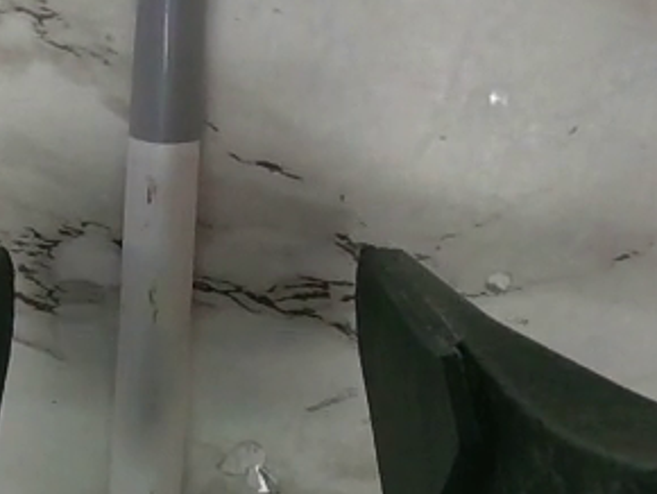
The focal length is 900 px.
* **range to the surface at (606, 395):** 9.0 centimeters
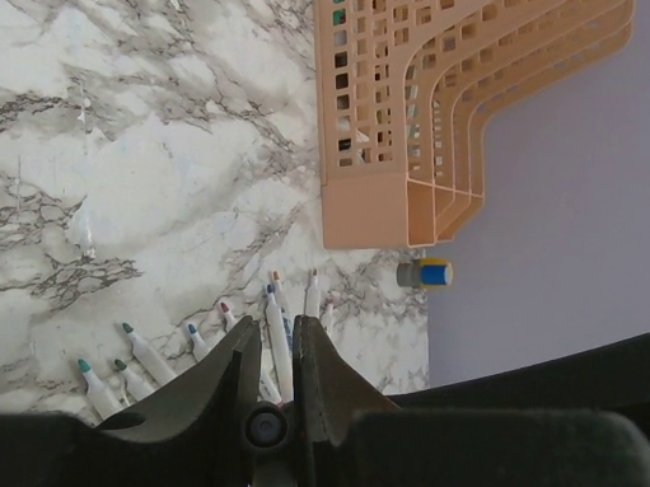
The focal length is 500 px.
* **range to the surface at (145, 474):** 4.6 centimeters
